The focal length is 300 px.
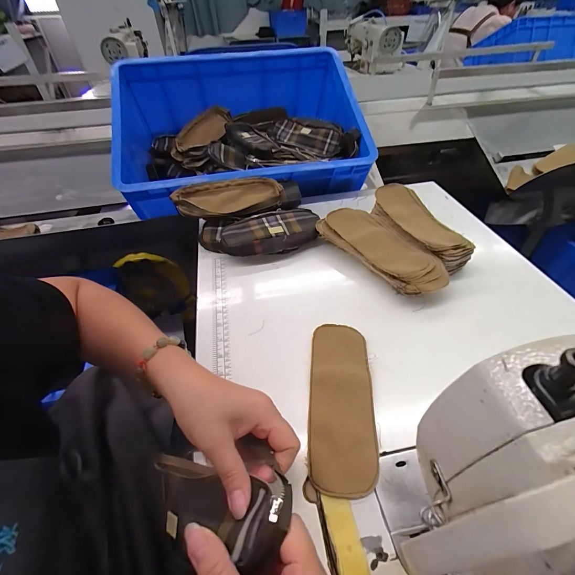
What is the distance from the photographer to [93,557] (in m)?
0.34

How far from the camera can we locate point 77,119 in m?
0.81

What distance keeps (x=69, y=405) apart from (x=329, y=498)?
39.3cm

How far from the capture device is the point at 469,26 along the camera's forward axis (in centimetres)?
190.5

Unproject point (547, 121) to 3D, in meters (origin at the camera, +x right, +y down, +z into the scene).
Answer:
(1.002, -0.637, 1.158)

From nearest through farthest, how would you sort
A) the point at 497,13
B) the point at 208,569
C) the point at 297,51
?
the point at 208,569, the point at 297,51, the point at 497,13

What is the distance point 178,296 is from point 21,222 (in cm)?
41.6

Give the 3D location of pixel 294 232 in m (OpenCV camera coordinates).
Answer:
(0.012, -0.097, 0.530)

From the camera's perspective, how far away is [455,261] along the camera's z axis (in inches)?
17.65

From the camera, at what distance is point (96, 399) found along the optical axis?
0.45 meters

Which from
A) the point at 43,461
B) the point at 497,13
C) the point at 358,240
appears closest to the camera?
the point at 43,461

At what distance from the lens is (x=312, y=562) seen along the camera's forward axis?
0.641 feet

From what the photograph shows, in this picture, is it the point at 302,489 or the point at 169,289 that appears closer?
the point at 302,489

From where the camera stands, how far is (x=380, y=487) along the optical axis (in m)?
0.28

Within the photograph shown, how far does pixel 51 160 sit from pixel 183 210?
0.58 meters

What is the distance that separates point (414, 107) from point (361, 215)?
0.67 meters

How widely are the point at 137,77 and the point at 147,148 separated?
146 millimetres

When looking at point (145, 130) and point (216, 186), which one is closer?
point (216, 186)

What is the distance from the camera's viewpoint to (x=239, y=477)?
0.24 metres

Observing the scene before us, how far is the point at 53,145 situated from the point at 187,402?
3.063ft

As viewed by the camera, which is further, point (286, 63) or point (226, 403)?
point (286, 63)

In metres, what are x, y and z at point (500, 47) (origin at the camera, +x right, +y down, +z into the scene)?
(0.898, -1.014, 1.272)

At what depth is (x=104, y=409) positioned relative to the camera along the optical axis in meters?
0.45
